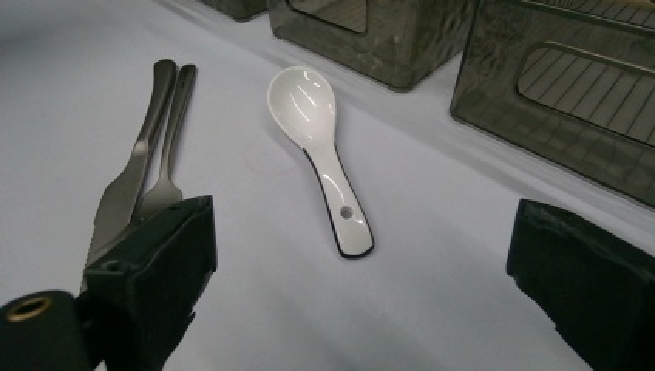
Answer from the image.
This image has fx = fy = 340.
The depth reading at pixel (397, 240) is sixteen centimetres.
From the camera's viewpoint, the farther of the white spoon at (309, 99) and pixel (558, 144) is the white spoon at (309, 99).
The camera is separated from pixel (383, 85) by twenty-four centimetres.
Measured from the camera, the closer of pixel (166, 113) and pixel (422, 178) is pixel (422, 178).
